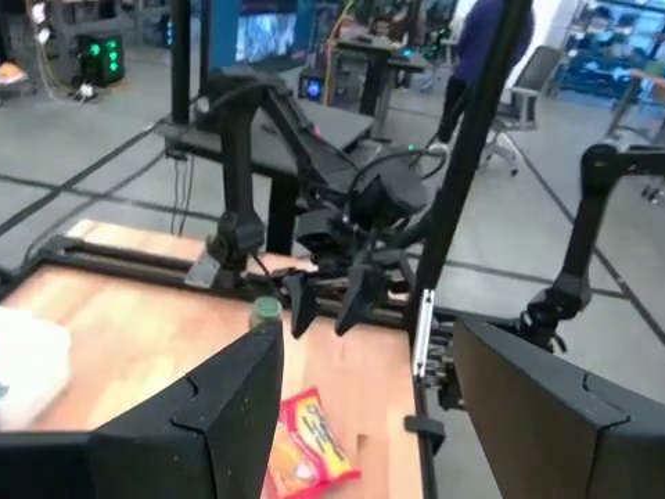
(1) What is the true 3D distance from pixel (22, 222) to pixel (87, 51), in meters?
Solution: 2.581 m
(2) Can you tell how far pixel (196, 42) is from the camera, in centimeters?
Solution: 113.6 cm
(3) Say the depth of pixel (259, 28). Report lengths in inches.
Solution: 45.5 in
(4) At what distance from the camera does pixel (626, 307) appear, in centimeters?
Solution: 275.1 cm
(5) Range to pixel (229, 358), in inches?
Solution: 3.2 in
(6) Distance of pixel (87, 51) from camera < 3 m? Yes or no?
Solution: No
